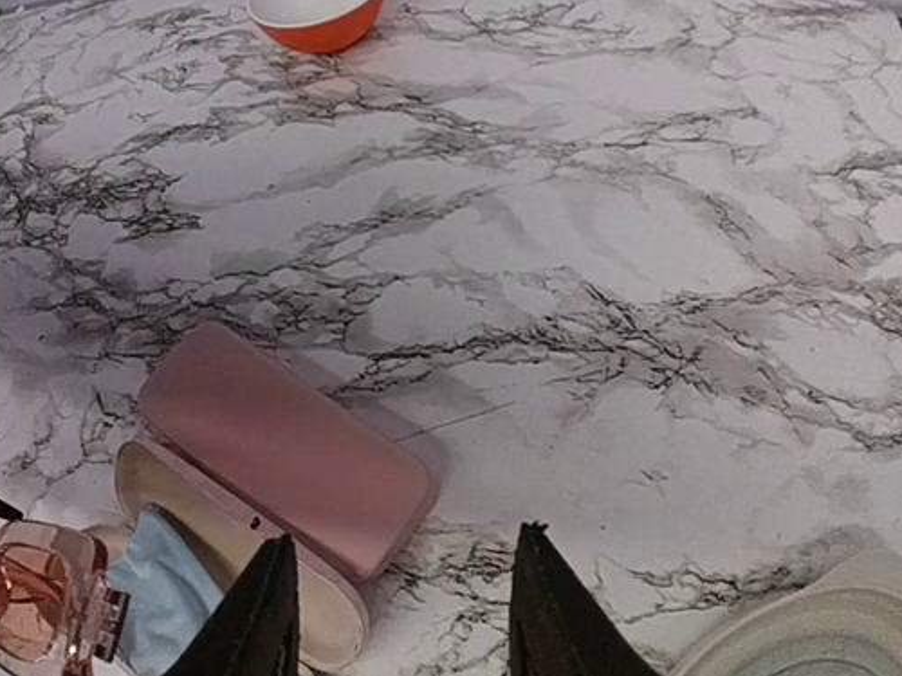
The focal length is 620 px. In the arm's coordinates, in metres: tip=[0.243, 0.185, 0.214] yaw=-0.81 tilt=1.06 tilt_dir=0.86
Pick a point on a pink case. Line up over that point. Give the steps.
Pink case: pixel (349, 491)
Where the gripper would land: (479, 601)
Error right in the picture ~ -0.055 m
Error up in the picture ~ 0.052 m
Picture right, in the arm's axes = (cos(yaw), sin(yaw)) = (cos(-0.81), sin(-0.81)) = (0.689, -0.724)
Picture up, in the arm's axes = (-sin(yaw), cos(yaw)) = (0.724, 0.689)
Move = error right * picture right + error up * picture up = -0.055 * (0.689, -0.724) + 0.052 * (0.724, 0.689) = (0.000, 0.076) m
Target = tip + move = (0.243, 0.185) + (0.000, 0.076) = (0.243, 0.261) m
Distance to move = sqrt(0.000**2 + 0.076**2) = 0.076 m
Lined up already (within 0.02 m)? 0.076 >= 0.02, so no
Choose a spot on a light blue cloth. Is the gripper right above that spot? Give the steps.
Light blue cloth: pixel (172, 590)
Where the gripper would land: (479, 601)
Error right in the picture ~ -0.149 m
Error up in the picture ~ 0.001 m
Picture right, in the arm's axes = (cos(yaw), sin(yaw)) = (cos(-0.81), sin(-0.81)) = (0.689, -0.724)
Picture up, in the arm's axes = (-sin(yaw), cos(yaw)) = (0.724, 0.689)
Move = error right * picture right + error up * picture up = -0.149 * (0.689, -0.724) + 0.001 * (0.724, 0.689) = (-0.102, 0.109) m
Target = tip + move = (0.243, 0.185) + (-0.102, 0.109) = (0.141, 0.294) m
Distance to move = sqrt((-0.102)**2 + 0.109**2) = 0.149 m
Lined up (within 0.02 m)? 0.149 >= 0.02, so no
